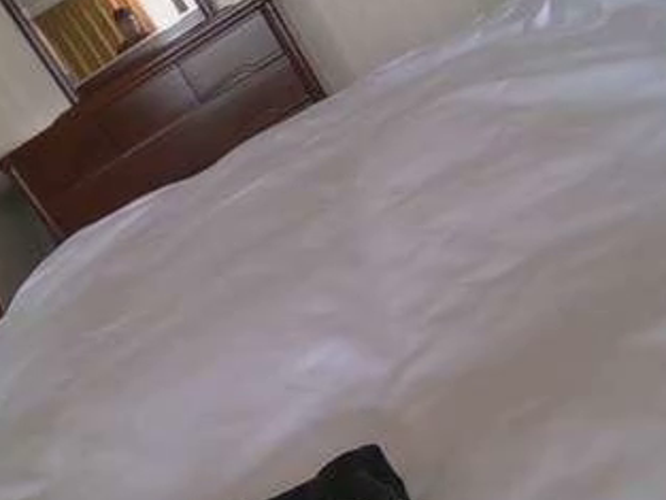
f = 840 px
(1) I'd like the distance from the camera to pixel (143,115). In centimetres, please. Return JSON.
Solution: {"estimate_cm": 305.7}
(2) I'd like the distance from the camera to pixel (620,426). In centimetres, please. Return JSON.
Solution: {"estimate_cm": 28.8}
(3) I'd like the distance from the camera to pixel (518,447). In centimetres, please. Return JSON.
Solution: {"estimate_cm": 31.9}
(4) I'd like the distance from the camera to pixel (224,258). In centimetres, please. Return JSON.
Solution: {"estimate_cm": 82.7}
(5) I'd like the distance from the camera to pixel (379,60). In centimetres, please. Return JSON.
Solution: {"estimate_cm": 343.7}
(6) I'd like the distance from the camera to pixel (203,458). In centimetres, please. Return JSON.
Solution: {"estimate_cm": 48.2}
